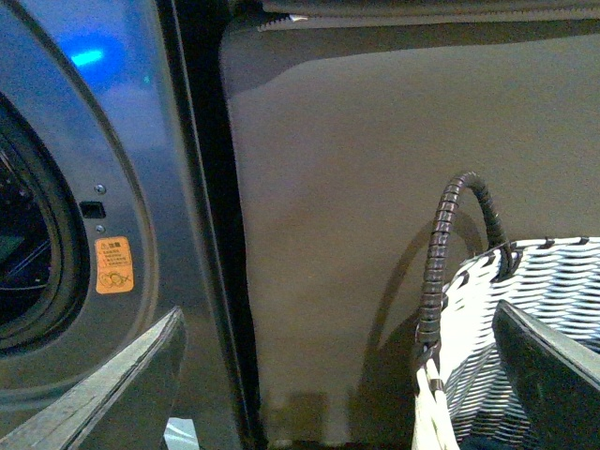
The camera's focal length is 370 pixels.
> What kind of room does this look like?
Probably a laundry area
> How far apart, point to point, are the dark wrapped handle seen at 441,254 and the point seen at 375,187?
115 millimetres
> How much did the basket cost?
Can't tell from the photo
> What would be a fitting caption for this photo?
A woven basket with a dark handle sits near a front-loading machine with a round door.
